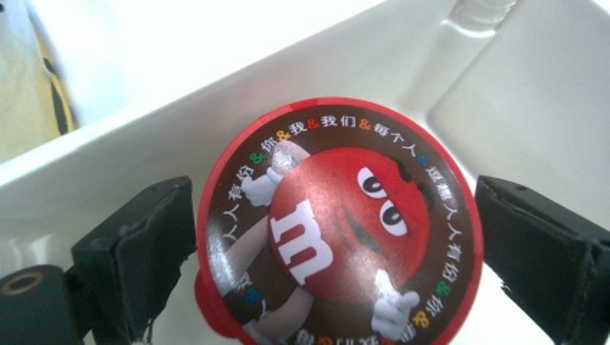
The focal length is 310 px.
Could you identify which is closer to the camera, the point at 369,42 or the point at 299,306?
the point at 299,306

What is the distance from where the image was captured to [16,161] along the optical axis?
2.48 inches

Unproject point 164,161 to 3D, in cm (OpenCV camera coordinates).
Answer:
(-3.8, -0.3, 8.5)

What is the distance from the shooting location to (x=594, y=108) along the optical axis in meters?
0.105

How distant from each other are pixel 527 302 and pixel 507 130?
0.280 feet

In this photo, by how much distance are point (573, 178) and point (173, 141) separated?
0.476 ft

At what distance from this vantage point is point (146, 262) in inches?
2.49

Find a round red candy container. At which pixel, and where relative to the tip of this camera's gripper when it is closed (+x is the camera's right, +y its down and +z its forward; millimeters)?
(338, 227), offset (-2, 5, -46)

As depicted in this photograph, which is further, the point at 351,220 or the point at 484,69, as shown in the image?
the point at 484,69

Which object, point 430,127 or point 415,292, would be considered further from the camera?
point 430,127

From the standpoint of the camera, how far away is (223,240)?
66mm

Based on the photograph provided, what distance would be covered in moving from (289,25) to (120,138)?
0.477 ft

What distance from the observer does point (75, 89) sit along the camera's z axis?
0.159 m

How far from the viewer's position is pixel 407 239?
67 mm

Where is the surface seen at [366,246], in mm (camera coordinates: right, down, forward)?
(13, 16, 65)

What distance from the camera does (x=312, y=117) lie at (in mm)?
77

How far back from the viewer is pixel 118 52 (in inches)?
6.66

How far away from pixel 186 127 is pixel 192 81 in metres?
0.012
